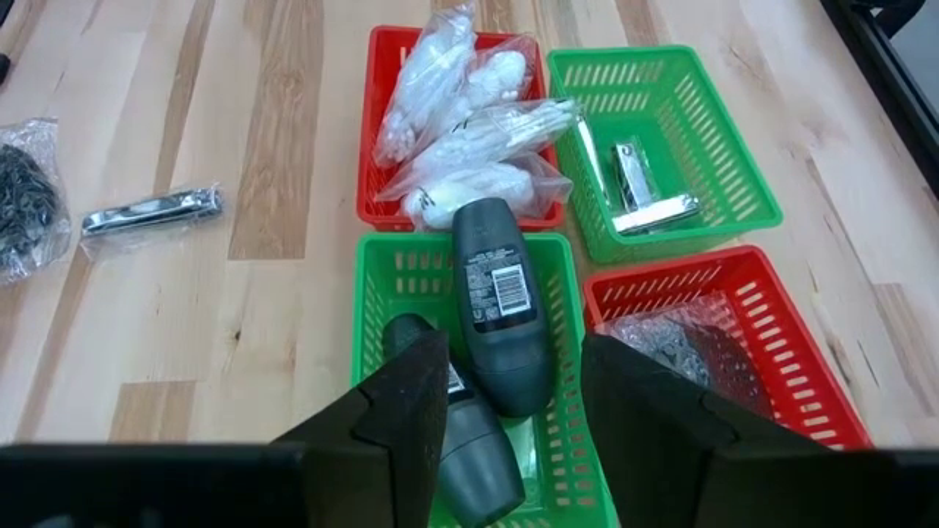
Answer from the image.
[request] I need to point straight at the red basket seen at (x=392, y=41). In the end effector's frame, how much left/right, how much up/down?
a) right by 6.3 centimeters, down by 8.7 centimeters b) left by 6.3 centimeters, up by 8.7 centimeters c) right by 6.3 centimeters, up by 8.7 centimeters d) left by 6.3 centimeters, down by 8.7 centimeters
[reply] b) left by 6.3 centimeters, up by 8.7 centimeters
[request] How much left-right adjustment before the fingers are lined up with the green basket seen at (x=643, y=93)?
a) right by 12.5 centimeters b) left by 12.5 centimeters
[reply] a) right by 12.5 centimeters
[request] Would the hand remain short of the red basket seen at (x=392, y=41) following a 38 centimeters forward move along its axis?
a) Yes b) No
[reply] b) No
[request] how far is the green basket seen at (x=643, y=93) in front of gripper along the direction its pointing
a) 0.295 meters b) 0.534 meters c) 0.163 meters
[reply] a) 0.295 meters
